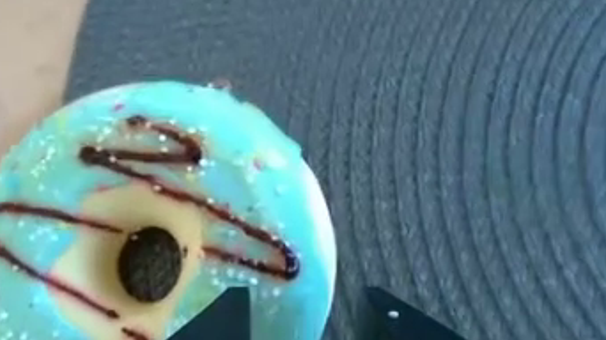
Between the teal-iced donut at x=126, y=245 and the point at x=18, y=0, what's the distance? 83 mm
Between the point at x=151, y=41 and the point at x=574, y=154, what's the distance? 109 mm
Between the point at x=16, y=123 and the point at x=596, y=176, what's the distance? 146 mm
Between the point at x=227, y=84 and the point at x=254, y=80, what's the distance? 7 mm
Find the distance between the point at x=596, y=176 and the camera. 141 mm
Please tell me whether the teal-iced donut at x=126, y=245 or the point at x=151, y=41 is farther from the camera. the point at x=151, y=41
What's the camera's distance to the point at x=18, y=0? 159 mm
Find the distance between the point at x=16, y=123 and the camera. 150 mm
